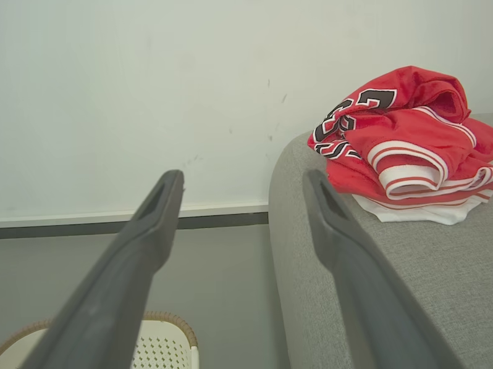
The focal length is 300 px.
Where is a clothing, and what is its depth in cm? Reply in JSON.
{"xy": [419, 158], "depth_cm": 27.4}
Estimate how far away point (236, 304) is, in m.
0.612
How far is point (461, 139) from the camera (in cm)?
29.0
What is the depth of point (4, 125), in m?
0.645
